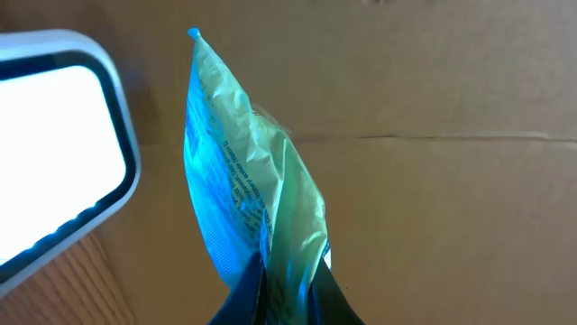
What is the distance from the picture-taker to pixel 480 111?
8.75 inches

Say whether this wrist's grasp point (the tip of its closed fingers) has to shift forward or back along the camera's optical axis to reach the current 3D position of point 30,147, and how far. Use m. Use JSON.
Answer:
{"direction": "forward", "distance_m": 0.022}

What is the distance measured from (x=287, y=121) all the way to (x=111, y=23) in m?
0.136

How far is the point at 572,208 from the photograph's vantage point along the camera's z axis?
0.266 meters

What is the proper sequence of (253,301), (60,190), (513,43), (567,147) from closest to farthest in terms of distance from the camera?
(253,301)
(60,190)
(513,43)
(567,147)

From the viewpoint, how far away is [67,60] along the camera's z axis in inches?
4.88

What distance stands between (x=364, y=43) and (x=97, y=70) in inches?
6.32

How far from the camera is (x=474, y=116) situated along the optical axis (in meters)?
0.224

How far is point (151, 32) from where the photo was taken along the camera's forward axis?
195 millimetres

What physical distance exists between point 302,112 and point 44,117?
0.153 metres

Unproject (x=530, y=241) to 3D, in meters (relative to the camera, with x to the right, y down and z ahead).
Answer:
(0.240, 0.079, 0.284)

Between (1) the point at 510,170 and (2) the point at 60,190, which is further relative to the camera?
(1) the point at 510,170

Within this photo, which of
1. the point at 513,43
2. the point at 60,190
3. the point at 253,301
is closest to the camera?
the point at 253,301

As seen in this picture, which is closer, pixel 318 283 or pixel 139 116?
pixel 318 283

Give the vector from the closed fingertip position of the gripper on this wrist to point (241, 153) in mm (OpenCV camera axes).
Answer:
(-14, -37, 0)

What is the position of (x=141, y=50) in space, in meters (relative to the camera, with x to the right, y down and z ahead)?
(-0.100, -0.077, 0.200)

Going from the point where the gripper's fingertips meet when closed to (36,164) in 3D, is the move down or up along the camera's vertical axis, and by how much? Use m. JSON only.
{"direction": "up", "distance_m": 0.033}

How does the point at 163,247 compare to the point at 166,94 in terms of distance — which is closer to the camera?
the point at 166,94

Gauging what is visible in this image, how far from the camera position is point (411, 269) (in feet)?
0.977

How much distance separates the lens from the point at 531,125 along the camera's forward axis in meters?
0.228

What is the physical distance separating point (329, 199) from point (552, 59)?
0.191m

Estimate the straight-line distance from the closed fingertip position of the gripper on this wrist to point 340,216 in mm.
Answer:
180

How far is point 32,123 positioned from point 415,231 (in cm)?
28.8

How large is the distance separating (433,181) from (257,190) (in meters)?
0.210

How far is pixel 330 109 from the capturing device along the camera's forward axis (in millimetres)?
221

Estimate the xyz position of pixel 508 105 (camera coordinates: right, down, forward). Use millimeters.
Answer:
(168, -43, 220)

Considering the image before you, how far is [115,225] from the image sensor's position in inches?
10.53
